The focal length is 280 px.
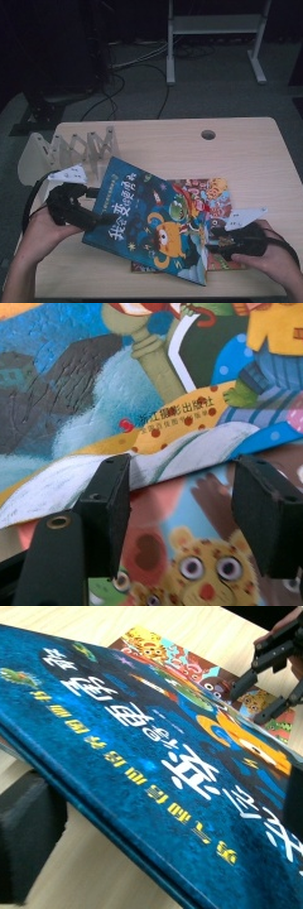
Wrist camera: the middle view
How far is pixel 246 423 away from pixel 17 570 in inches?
3.74

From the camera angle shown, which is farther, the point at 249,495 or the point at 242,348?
the point at 242,348

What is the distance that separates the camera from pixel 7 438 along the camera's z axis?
9.6cm

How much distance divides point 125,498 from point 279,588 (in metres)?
0.062

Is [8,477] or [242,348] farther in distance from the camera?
[242,348]

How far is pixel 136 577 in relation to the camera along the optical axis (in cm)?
9.5

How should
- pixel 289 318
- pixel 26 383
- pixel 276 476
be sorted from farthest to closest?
pixel 289 318, pixel 26 383, pixel 276 476

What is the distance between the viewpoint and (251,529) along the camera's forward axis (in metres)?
0.077

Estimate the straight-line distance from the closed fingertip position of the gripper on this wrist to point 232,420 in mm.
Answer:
31

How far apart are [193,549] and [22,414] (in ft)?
0.256

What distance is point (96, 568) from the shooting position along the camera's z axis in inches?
2.73

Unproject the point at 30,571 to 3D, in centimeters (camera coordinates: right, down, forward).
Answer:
(-2.2, 2.1, 5.0)

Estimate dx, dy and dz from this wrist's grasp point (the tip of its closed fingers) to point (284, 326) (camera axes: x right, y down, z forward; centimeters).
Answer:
(4.8, -6.2, 0.6)

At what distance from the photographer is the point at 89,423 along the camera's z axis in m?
0.098

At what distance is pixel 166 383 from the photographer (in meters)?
0.100

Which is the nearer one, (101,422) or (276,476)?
(276,476)

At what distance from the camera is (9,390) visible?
0.319 ft

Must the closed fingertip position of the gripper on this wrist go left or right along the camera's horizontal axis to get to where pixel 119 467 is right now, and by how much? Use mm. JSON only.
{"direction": "left", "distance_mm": 20}

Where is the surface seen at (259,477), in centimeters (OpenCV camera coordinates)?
(3.0, 0.6, 7.5)

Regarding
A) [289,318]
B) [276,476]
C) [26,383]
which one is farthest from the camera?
[289,318]

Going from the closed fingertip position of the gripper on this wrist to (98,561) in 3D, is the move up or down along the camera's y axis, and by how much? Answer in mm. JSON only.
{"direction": "down", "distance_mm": 20}

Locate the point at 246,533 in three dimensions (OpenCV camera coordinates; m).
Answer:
(0.030, 0.025, 0.085)

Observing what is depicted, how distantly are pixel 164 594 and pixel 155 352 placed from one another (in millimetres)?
85

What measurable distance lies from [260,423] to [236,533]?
0.047 metres

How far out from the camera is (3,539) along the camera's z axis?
0.093m

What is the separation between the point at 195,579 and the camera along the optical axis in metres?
0.095

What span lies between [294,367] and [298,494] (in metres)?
0.075
